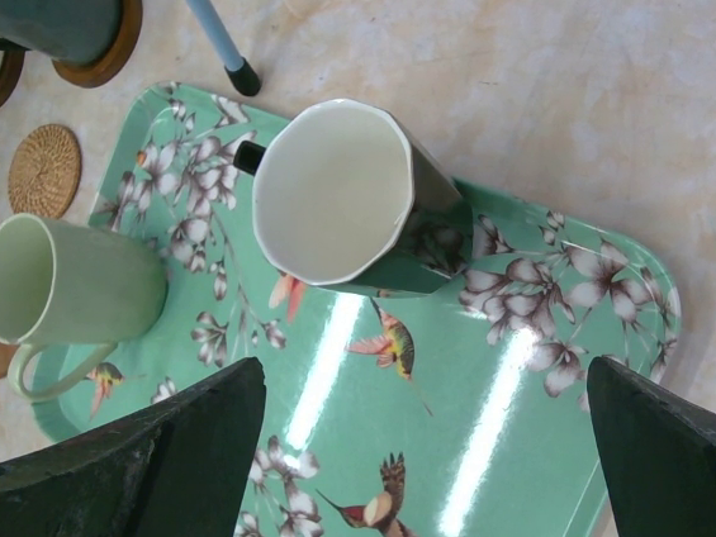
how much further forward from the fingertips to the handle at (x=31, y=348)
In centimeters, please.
12.8 cm.
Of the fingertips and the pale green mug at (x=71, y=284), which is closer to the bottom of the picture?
The fingertips.
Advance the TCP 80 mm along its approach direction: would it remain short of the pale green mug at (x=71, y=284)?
Yes.
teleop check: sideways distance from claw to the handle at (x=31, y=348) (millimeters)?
Left 271 mm.
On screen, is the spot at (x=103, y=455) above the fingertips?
No.
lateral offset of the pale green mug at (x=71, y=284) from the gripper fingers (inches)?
Left 9.3 in.
